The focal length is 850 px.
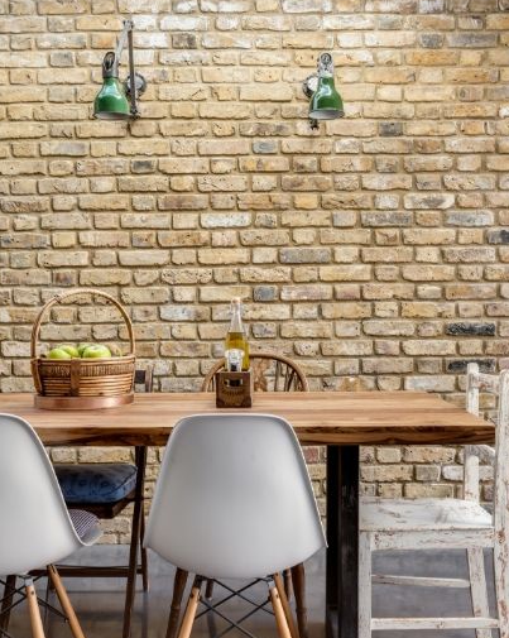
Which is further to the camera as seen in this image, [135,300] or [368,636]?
[135,300]

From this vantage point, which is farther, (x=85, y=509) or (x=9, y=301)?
(x=9, y=301)

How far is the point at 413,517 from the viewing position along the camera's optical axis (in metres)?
2.51

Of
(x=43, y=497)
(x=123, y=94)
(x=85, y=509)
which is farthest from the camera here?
(x=123, y=94)

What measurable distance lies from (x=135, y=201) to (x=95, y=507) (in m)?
1.64

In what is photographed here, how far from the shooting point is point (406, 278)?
13.0 ft

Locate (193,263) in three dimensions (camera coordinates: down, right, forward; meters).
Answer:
(-0.26, -0.28, 3.99)

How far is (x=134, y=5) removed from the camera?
13.1 feet

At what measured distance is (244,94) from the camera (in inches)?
157

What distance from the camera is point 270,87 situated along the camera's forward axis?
156 inches

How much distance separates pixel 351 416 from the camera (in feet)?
7.68

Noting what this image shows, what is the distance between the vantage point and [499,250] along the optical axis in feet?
13.0

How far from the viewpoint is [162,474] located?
2.00 metres

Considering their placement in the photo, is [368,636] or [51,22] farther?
[51,22]

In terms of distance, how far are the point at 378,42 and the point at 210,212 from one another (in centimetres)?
112

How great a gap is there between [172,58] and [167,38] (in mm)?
97

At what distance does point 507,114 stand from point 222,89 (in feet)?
4.37

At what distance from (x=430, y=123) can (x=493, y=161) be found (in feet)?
1.13

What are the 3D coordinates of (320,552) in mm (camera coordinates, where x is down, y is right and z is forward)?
(1071, 301, 3898)

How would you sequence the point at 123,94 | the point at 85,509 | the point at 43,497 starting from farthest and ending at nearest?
the point at 123,94 > the point at 85,509 > the point at 43,497

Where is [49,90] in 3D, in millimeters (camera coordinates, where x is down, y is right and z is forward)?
(-1067, -954, 3995)

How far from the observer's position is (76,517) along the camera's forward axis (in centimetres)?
255

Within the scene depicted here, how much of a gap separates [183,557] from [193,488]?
184 mm
